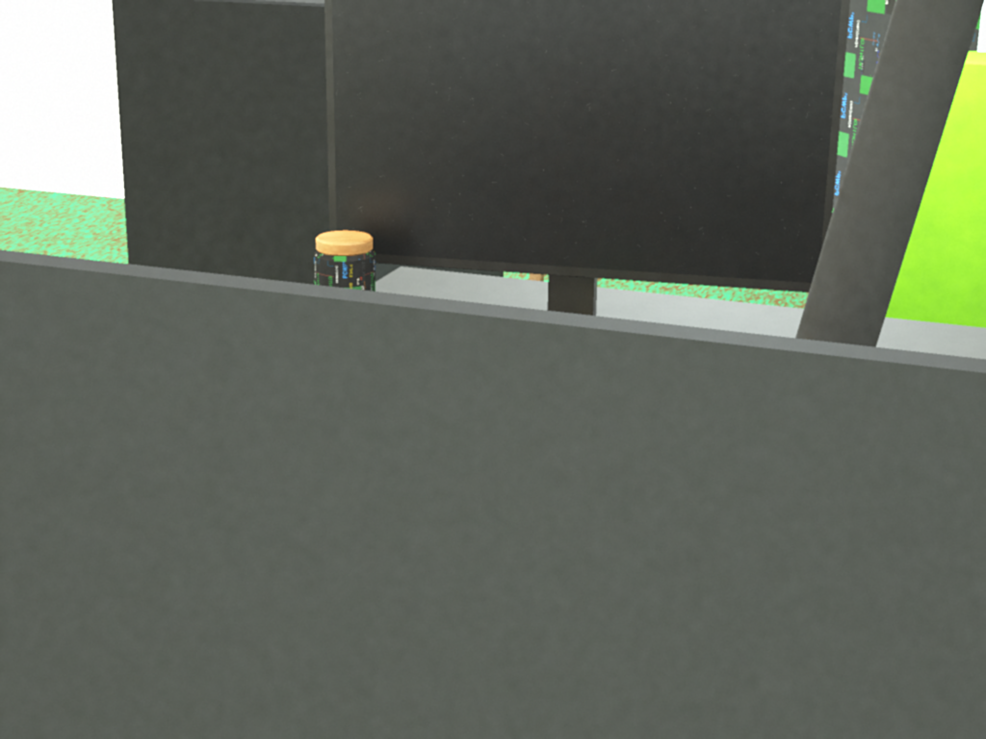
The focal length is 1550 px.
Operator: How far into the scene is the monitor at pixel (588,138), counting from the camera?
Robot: ~176 cm
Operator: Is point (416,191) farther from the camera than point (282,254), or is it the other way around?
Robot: point (282,254)
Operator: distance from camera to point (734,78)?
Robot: ~170 cm
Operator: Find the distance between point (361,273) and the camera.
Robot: ~177 cm
